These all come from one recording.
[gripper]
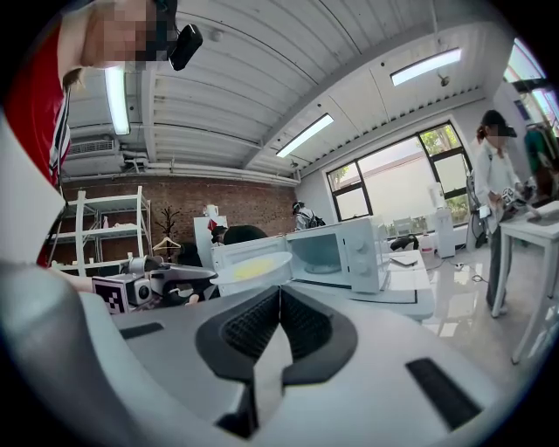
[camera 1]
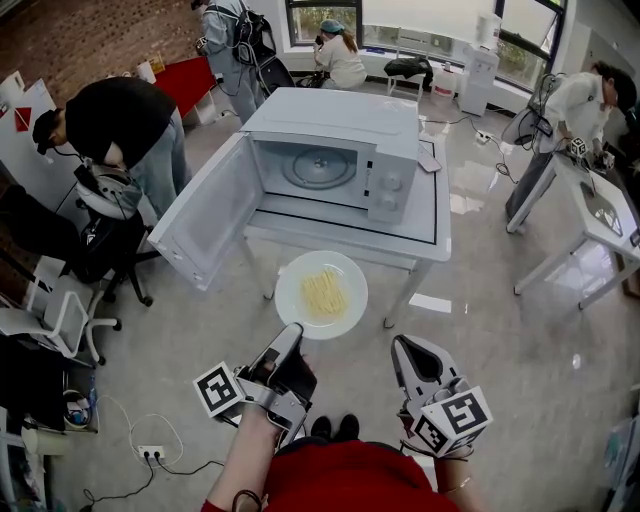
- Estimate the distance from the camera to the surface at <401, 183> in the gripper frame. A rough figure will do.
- 2.1 meters
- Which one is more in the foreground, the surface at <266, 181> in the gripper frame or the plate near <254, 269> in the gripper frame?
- the plate near <254, 269> in the gripper frame
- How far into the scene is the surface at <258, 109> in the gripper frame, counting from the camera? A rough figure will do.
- 1.5 meters
